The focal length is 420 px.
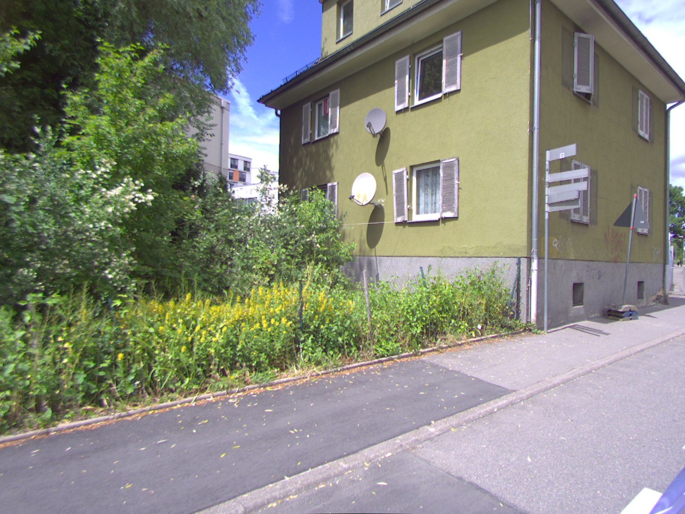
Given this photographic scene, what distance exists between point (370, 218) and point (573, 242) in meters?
5.03

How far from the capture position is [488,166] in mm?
8713

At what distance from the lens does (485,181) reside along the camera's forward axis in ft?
28.8

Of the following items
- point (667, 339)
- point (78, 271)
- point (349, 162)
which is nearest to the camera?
point (78, 271)

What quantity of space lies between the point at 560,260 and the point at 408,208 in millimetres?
3597

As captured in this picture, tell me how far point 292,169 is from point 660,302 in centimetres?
1266

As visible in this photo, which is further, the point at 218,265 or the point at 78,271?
the point at 218,265

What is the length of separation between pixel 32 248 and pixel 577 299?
10376 mm

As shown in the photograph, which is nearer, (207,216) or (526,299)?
(526,299)

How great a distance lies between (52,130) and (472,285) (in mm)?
6786

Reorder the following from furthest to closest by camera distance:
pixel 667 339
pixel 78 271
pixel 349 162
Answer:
pixel 349 162 > pixel 667 339 > pixel 78 271

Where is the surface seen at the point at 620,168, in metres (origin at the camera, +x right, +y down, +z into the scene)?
(7.35, -2.25, 10.88)

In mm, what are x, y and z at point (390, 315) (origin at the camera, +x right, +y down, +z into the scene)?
(740, 872, 6544)

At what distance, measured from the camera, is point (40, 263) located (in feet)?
13.8

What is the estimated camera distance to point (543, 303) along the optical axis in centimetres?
839

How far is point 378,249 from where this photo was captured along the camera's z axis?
37.3ft

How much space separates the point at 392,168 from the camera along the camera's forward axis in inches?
432

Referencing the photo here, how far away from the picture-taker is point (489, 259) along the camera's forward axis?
28.5 ft

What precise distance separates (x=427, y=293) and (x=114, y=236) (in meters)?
4.46

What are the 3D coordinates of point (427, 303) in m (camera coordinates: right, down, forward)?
(1.35, 0.71, 6.73)

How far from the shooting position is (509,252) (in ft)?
27.3

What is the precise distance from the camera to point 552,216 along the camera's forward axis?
860cm

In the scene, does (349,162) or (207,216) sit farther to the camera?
(349,162)
